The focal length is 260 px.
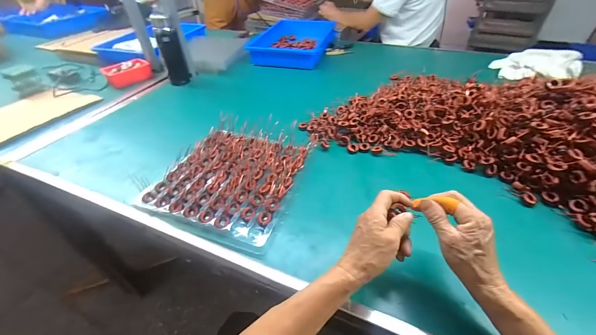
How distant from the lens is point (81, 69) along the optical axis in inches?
43.66

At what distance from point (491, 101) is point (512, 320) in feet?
1.489

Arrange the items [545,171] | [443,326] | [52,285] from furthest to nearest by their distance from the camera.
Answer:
[52,285] → [545,171] → [443,326]

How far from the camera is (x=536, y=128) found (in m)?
0.500

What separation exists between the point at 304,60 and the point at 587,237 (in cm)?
96.3

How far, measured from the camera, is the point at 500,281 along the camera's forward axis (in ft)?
1.005

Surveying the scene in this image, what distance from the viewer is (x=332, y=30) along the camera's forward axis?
1172mm

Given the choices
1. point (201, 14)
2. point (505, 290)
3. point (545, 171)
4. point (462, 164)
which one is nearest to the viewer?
point (505, 290)

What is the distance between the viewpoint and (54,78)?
40.47 inches

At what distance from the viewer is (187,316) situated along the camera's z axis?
1.016 meters

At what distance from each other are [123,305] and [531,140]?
1.404m

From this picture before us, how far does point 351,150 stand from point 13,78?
120.3 centimetres

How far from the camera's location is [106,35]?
4.962 ft

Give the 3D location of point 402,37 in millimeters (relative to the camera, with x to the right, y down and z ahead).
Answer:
(493, -618, 1232)

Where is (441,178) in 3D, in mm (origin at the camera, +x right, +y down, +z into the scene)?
(307, 24, 556)

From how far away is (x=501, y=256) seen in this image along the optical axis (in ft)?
1.592

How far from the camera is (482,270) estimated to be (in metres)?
0.304

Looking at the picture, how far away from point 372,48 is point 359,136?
0.775 m

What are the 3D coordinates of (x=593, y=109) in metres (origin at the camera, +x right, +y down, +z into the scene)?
(0.533, -0.105, 0.471)

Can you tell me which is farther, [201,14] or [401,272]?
[201,14]

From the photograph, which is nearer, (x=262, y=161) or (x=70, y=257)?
(x=262, y=161)

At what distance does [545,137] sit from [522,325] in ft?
1.256

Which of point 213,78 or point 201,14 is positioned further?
point 201,14
